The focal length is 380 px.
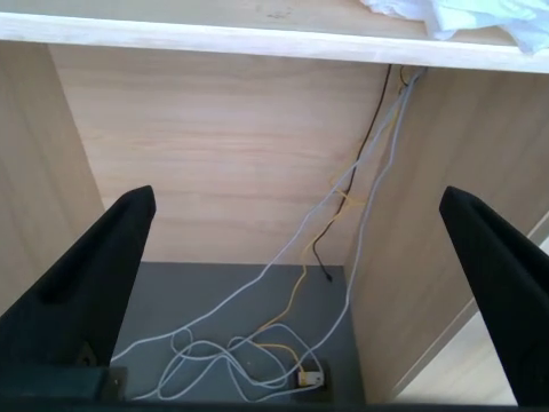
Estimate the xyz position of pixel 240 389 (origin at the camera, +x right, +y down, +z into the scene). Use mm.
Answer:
(-89, 492, 985)

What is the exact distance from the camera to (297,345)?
42.00 inches

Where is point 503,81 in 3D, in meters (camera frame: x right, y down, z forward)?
(0.316, -0.170, 0.517)

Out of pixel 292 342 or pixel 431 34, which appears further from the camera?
pixel 292 342

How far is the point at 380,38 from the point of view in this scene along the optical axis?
273 mm

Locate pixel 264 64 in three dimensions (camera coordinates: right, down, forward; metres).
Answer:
(-0.019, -0.288, 0.777)

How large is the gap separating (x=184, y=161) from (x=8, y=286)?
44.9 cm

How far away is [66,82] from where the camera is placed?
0.778m

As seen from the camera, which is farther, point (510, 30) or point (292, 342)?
point (292, 342)

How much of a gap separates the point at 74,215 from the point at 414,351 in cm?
80.1

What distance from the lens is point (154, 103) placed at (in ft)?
2.694

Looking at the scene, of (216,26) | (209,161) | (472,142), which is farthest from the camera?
(209,161)

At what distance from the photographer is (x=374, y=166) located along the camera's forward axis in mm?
949

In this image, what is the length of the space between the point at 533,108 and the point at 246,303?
88.8 centimetres

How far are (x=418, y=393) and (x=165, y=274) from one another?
30.70 inches

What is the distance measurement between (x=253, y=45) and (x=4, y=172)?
0.569m

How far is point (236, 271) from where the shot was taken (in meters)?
1.196

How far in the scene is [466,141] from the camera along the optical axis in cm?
59.3

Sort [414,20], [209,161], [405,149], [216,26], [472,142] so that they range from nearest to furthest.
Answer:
1. [216,26]
2. [414,20]
3. [472,142]
4. [405,149]
5. [209,161]

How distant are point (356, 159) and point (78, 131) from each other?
66.2 cm

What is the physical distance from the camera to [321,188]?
1005mm

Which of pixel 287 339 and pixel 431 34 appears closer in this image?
pixel 431 34

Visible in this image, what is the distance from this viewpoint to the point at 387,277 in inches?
34.86
